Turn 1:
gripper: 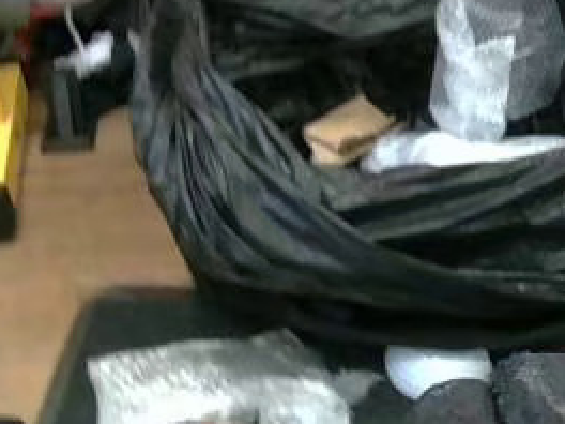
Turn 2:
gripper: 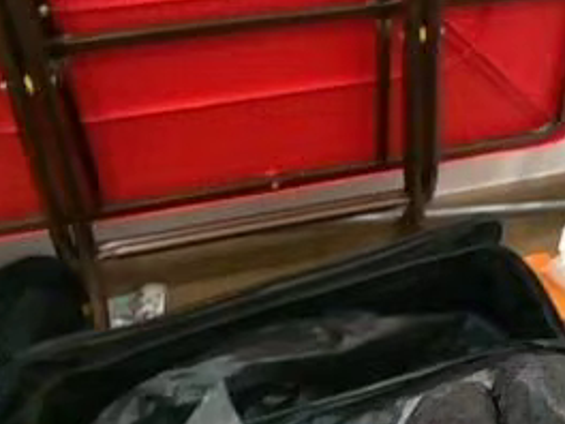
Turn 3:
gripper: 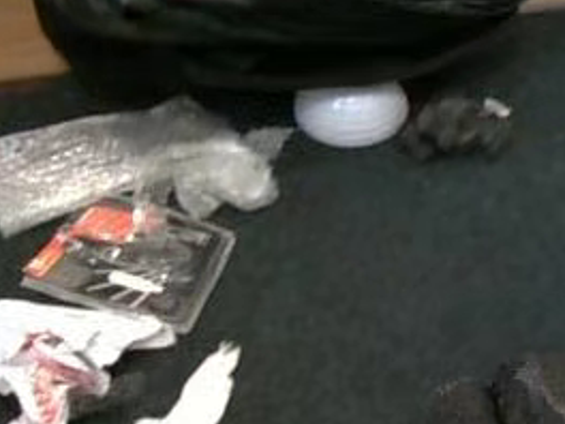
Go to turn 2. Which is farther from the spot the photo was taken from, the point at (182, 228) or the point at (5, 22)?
Of the two, the point at (182, 228) and the point at (5, 22), the farther is the point at (182, 228).
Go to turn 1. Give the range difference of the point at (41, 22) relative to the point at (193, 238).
The depth offset of the point at (41, 22) relative to the point at (193, 238) is 0.576 m.
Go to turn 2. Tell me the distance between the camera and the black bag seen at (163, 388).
From the look of it, the black bag seen at (163, 388) is 0.737 m from the camera.
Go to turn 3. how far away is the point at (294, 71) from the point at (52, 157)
The segment joining the point at (52, 157) and the point at (294, 71) has a length of 0.209 m.
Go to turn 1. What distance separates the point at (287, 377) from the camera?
The camera depth at the point at (287, 377) is 0.781 m.
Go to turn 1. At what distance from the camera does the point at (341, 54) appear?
The point at (341, 54) has a depth from the camera of 0.877 m.
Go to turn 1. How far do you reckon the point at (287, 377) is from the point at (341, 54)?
Measured in 3D, the distance from the point at (287, 377) to the point at (341, 54) is 0.323 m.
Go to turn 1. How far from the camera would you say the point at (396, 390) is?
The point at (396, 390) has a depth from the camera of 0.786 m.
